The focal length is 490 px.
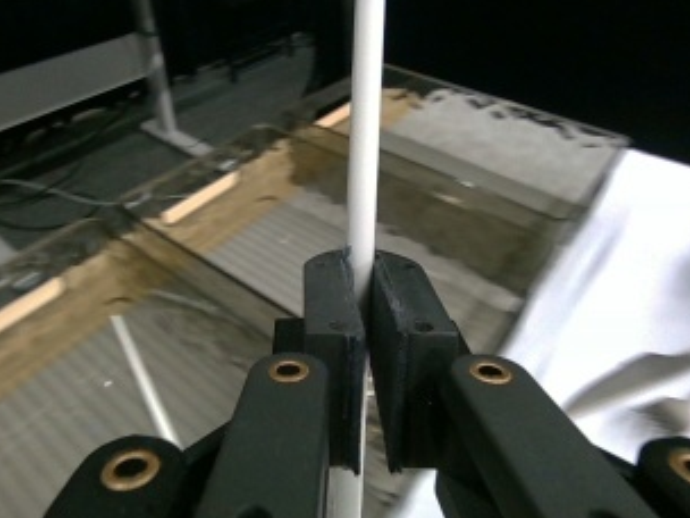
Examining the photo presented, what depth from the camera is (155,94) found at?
5.814 feet

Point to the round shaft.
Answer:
(364, 126)

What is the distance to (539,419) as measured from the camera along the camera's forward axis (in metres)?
0.06

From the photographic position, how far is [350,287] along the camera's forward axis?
95 millimetres

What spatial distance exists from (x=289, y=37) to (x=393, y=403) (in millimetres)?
2972

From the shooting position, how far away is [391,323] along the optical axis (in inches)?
3.37

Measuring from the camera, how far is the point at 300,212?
0.45 meters

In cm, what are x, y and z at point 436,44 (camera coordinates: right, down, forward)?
(18.3, -43.2, 100.4)

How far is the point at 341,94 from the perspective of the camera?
20.26 inches

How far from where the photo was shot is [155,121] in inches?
78.09

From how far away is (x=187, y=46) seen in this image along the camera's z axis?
2.36 m

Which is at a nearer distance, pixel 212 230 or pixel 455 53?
pixel 212 230

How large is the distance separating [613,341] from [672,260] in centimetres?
12.3

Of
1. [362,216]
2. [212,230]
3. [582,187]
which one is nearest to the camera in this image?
[362,216]

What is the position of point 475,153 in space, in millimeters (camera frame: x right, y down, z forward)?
(135, -110, 524)

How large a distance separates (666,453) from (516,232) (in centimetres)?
31.0

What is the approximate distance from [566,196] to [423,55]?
666 millimetres

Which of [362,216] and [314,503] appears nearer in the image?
[314,503]
